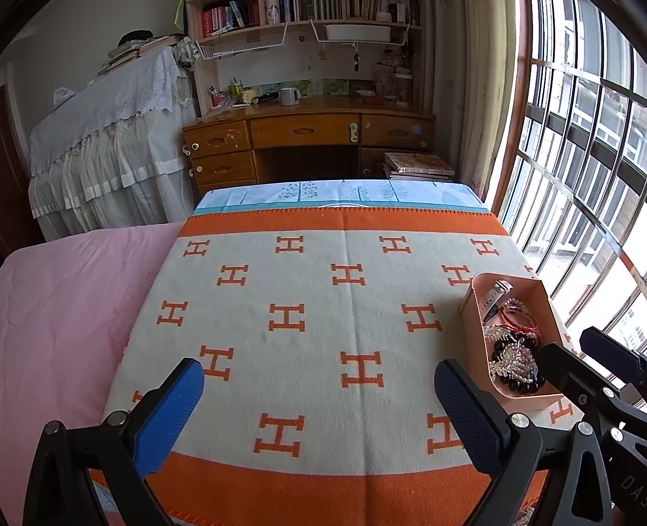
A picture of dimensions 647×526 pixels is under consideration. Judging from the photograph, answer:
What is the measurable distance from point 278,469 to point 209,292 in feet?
0.874

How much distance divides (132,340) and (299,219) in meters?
0.359

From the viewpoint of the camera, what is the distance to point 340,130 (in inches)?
44.12

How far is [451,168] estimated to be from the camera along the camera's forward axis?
965 millimetres

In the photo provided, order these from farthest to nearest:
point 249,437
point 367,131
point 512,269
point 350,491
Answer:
point 367,131
point 512,269
point 249,437
point 350,491

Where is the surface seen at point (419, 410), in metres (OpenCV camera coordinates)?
(0.103, 0.153, 0.243)

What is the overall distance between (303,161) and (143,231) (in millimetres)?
900

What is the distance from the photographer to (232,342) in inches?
12.45

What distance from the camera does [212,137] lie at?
113.3cm

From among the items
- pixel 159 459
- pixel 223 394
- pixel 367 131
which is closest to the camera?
pixel 159 459

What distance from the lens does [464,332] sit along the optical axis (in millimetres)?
312

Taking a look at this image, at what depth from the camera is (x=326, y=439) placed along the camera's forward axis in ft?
0.748

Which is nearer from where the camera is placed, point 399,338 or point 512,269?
point 399,338

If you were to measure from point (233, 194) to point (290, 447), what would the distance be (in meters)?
0.553

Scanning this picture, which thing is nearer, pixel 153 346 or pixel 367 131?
pixel 153 346

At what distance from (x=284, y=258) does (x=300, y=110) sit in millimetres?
931

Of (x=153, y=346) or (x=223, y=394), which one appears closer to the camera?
(x=223, y=394)

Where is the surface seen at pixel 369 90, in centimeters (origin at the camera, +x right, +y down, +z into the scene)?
(28.5, -106.0, 141.1)

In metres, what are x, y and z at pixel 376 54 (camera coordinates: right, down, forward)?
(0.319, -1.240, 1.243)

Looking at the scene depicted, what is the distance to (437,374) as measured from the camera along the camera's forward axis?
10.7 centimetres

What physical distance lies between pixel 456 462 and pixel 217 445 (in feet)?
0.812

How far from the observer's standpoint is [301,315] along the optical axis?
34.5cm

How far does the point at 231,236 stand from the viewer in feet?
1.582
